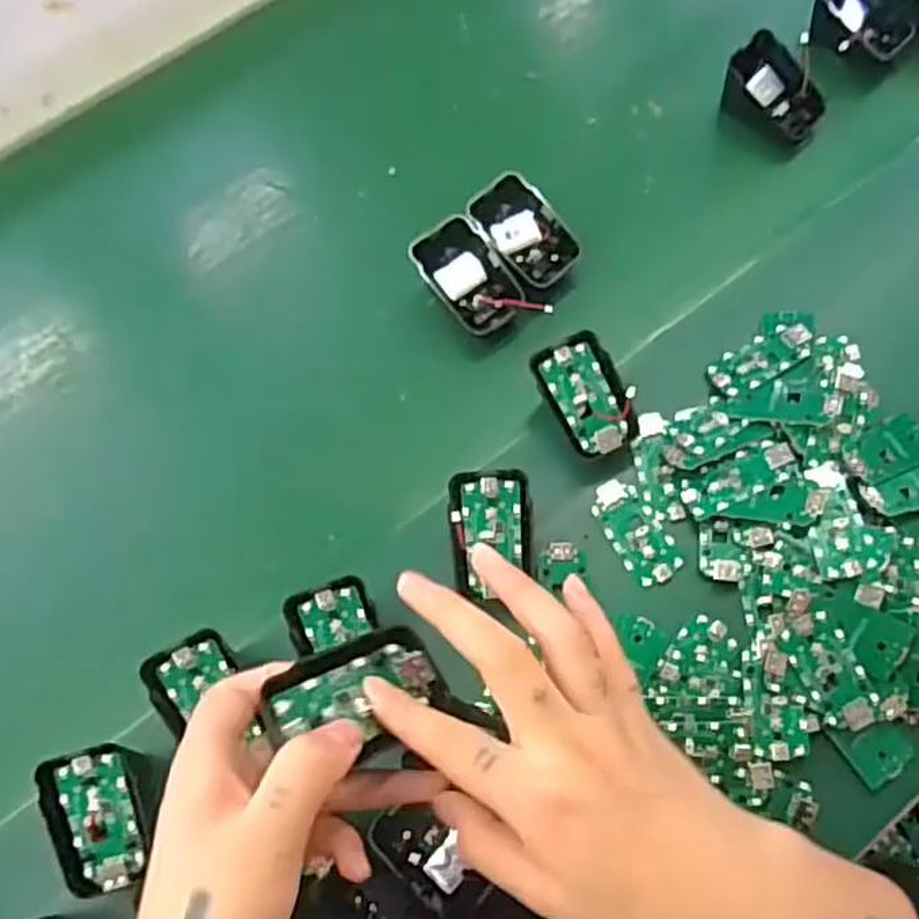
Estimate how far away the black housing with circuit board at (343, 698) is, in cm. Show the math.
Endpoints: (269, 740), (432, 659)
Physical size ≈ 7.1 cm
Apparent size = √((432 - 269)² + (740 - 659)²) = 182 px
Focal length ≈ 820 px
Distance from the camera = focal length × physical size / apparent size = 820 × 7.1 / 182 = 32.0 cm
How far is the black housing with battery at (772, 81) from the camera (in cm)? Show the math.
Endpoints: (731, 55), (810, 135)
Physical size ≈ 7.7 cm
Apparent size = √((810 - 731)² + (135 - 55)²) = 112 px
Distance from the camera = focal length × physical size / apparent size = 820 × 7.7 / 112 = 56.4 cm
